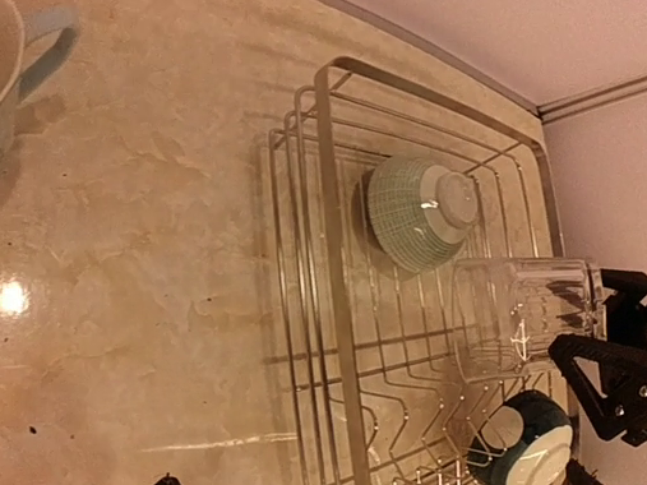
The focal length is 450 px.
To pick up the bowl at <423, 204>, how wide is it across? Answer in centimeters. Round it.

9 centimetres

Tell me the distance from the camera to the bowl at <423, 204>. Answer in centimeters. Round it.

37 centimetres

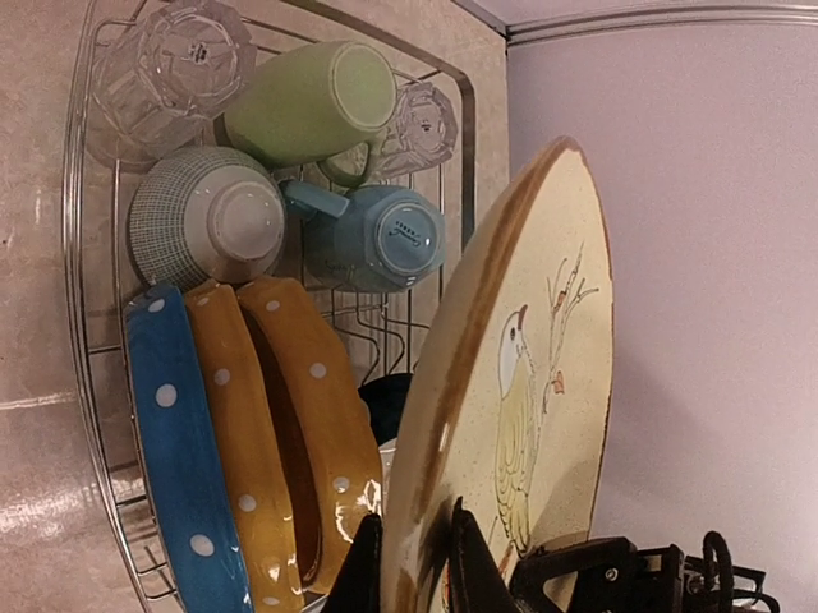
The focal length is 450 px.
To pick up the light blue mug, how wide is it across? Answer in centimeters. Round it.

7 centimetres

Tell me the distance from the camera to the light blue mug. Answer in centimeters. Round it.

27 centimetres

